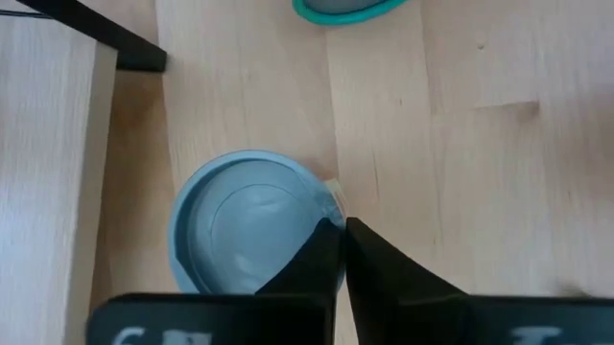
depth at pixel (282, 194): 4.4 inches
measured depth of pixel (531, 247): 5.6 inches
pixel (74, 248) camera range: 5.3 inches
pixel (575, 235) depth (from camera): 5.5 inches
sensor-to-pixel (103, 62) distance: 5.3 inches
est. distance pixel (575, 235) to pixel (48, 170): 9.3 inches
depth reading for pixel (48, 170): 5.3 inches
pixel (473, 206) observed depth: 5.8 inches
